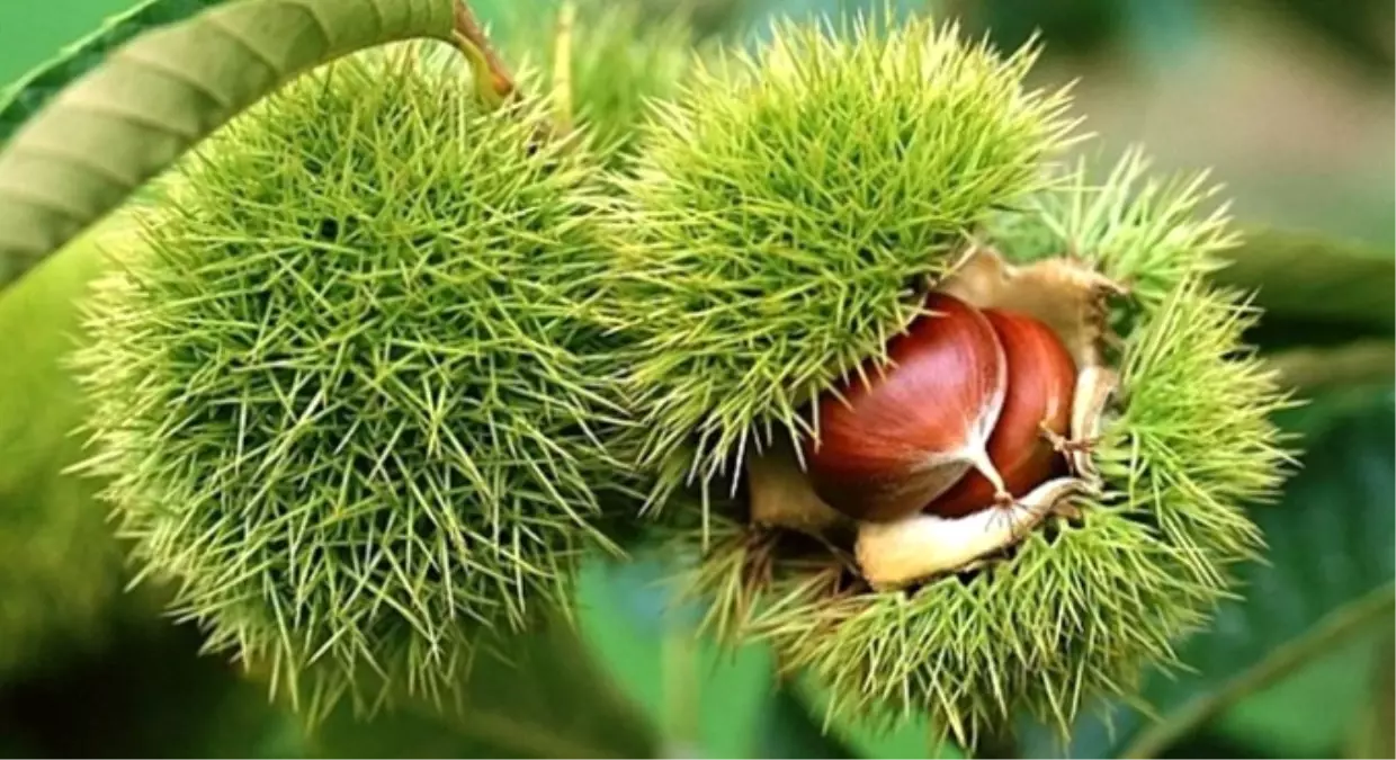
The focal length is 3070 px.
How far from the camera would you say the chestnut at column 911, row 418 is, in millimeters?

Around 331mm.

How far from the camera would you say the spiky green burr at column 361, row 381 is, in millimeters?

Around 318mm.

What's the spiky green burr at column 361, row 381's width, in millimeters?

About 70mm, judging by the image.

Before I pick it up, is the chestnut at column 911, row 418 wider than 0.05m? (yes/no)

no

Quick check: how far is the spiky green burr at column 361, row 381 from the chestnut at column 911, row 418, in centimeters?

About 5.9cm, straight-line.

